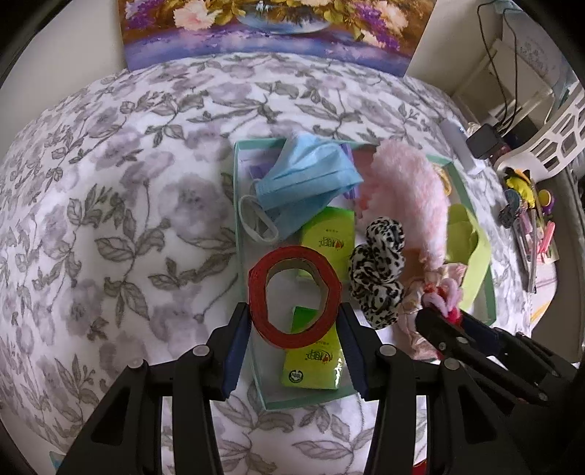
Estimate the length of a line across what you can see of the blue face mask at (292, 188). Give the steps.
True size ~ 5.3 cm
Endpoints: (274, 164), (313, 216)
Size in pixels = sqrt((313 - 274)**2 + (216 - 164)**2) = 65 px
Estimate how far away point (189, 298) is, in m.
0.178
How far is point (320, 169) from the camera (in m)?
0.162
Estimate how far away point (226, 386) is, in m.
0.069
